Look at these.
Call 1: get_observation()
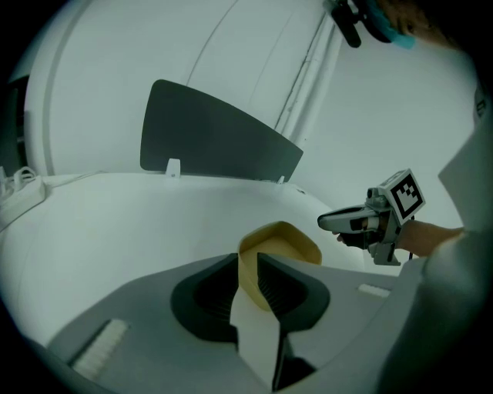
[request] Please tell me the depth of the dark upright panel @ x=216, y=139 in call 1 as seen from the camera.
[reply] Somewhere near 33.8 cm.
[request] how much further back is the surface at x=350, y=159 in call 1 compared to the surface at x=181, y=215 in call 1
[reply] 39.7 cm farther.
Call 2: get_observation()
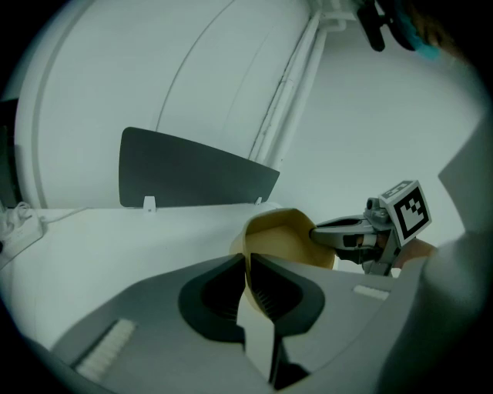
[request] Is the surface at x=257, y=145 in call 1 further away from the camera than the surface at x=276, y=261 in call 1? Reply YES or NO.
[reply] YES
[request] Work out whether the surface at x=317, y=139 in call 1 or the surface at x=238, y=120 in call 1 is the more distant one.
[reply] That's the surface at x=317, y=139 in call 1.
